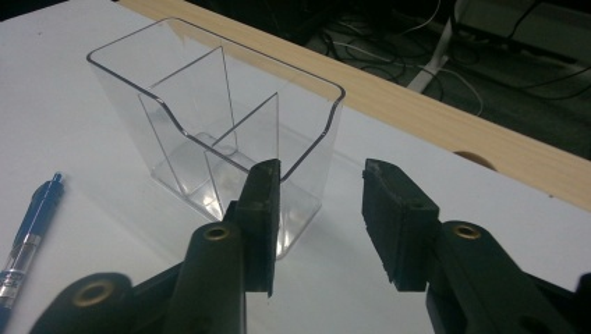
distance camera to the pen (cm): 19.6
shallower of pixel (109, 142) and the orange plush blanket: Orange plush blanket not found.
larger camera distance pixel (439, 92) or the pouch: Can't see any pouch.
sensor-to-pixel (528, 255) distance (cm): 20.6
